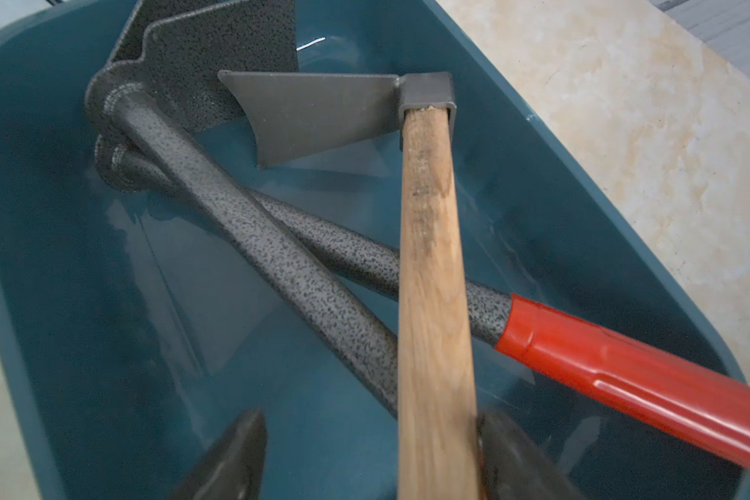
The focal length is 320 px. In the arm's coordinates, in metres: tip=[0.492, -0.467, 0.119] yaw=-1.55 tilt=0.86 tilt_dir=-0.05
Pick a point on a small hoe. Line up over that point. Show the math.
Small hoe: at (431, 253)
Where the gripper would land: (346, 396)
Offset right in the picture ≈ 0.026 m
Offset up in the picture ≈ 0.047 m
Picture right, in the arm's axes = (cos(yaw), sin(yaw)) = (cos(-1.55), sin(-1.55)) = (0.021, -1.000)
Picture up, in the arm's axes = (-sin(yaw), cos(yaw)) = (1.000, 0.021)
Move = offset right × picture right + offset up × picture up = 0.026 × (0.021, -1.000) + 0.047 × (1.000, 0.021) = (0.048, -0.025) m
New position = tip + move = (0.492, -0.467) + (0.048, -0.025) = (0.540, -0.492) m
Distance to move = √(0.048² + (-0.025)²) = 0.054 m
Lined up already (within 0.02 m)? 0.054 ≥ 0.02, so no
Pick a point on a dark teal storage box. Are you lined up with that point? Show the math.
Dark teal storage box: at (37, 279)
Where the gripper would land: (346, 396)
Offset right in the picture ≈ -0.142 m
Offset up in the picture ≈ 0.047 m
Picture right, in the arm's axes = (cos(yaw), sin(yaw)) = (cos(-1.55), sin(-1.55)) = (0.021, -1.000)
Picture up, in the arm's axes = (-sin(yaw), cos(yaw)) = (1.000, 0.021)
Move = offset right × picture right + offset up × picture up = -0.142 × (0.021, -1.000) + 0.047 × (1.000, 0.021) = (0.044, 0.143) m
New position = tip + move = (0.492, -0.467) + (0.044, 0.143) = (0.536, -0.324) m
Distance to move = √(0.044² + 0.143²) = 0.150 m
Lined up (within 0.02 m)? 0.150 ≥ 0.02, so no
